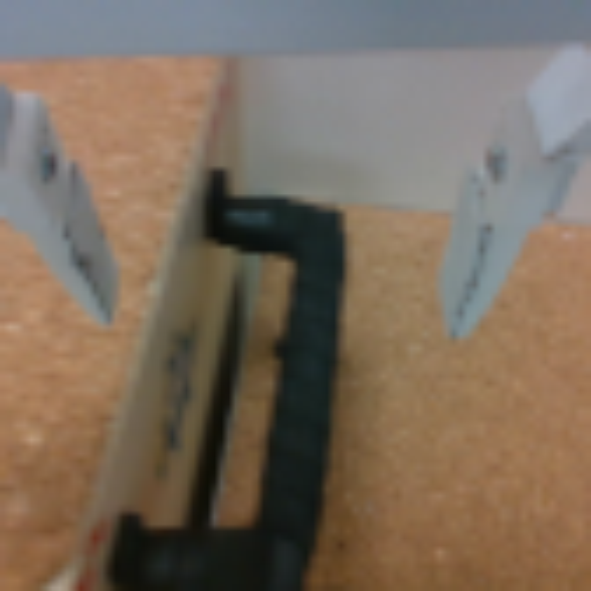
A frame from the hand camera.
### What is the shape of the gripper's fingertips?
They taper to narrow, pointed ends.

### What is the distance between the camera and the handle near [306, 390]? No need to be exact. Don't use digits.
Three hundred forty-eight millimetres

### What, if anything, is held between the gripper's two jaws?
The gripper isn't holding anything; its jaws are open.

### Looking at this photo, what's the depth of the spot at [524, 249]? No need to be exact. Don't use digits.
Six hundred fourteen millimetres

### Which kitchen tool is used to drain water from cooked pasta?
A colander

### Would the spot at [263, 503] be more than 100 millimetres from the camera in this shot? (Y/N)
Y

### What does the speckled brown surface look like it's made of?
Cork or particle board

